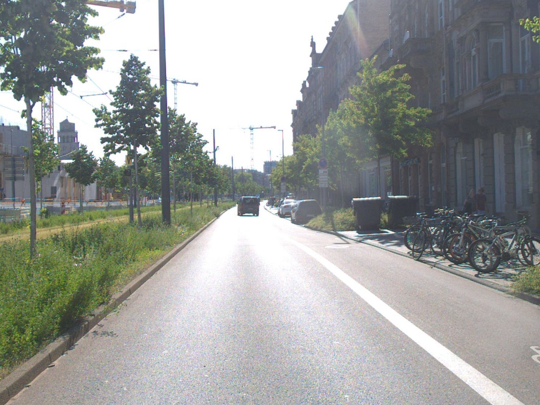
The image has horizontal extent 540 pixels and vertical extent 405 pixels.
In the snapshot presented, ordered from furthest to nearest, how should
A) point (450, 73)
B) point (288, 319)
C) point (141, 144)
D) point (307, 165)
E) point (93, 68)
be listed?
point (307, 165)
point (450, 73)
point (141, 144)
point (93, 68)
point (288, 319)

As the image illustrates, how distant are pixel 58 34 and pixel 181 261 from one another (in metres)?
6.88

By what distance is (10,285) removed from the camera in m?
6.48

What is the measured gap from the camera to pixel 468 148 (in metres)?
30.5

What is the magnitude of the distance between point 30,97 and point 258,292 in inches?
181

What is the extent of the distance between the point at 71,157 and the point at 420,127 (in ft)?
93.2

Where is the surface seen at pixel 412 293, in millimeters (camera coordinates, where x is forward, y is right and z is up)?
(9802, 2337, -1422)

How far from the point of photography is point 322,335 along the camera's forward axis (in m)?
6.87

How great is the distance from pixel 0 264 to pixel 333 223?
2232 centimetres

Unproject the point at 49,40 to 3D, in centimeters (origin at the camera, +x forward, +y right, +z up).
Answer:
(789, -300, 210)

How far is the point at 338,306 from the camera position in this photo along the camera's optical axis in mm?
8542

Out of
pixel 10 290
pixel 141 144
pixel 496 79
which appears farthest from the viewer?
pixel 496 79

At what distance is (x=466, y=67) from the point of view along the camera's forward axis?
26.5m

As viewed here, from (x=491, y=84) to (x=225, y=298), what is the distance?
59.5ft

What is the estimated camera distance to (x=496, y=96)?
23.1 m

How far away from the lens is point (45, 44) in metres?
7.83

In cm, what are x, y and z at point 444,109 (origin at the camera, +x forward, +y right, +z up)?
(2890, 848, 433)

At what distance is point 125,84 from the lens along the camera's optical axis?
1809 cm

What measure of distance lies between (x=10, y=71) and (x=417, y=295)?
23.1 ft

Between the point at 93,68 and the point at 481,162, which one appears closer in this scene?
the point at 93,68

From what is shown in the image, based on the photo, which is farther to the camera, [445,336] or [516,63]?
[516,63]

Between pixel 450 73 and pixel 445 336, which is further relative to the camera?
pixel 450 73

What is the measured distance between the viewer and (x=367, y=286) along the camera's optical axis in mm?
10453
